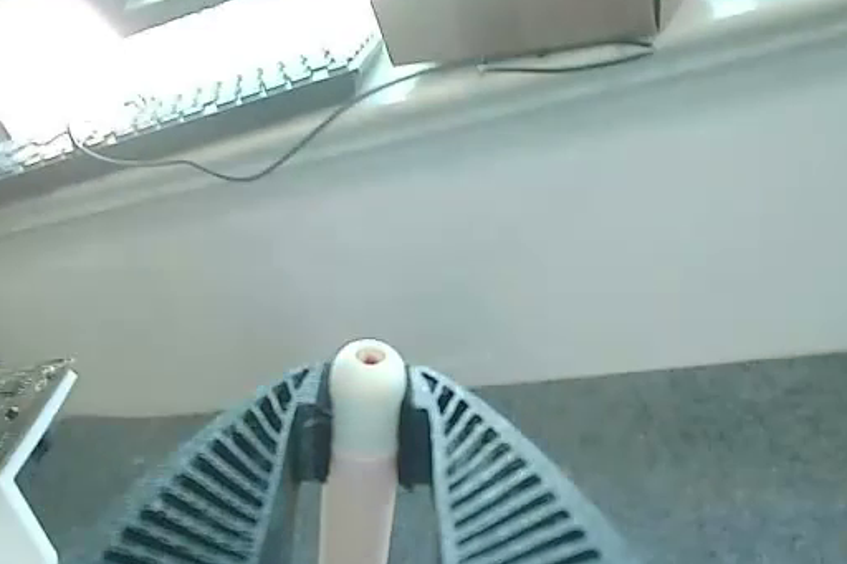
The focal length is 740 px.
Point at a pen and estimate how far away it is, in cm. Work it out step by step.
Position in the image: (359, 457)
Edges: (325, 485), (396, 492)
Apparent span = √((396 − 325)² + (492 − 485)²) = 71 px
Real span ≈ 1.2 cm
Distance from the camera = focal length × real span / apparent span = 740 × 1.2 / 71 = 12.5 cm
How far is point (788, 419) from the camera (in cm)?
50.9
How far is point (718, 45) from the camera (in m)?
0.410
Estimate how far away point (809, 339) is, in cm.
53.9
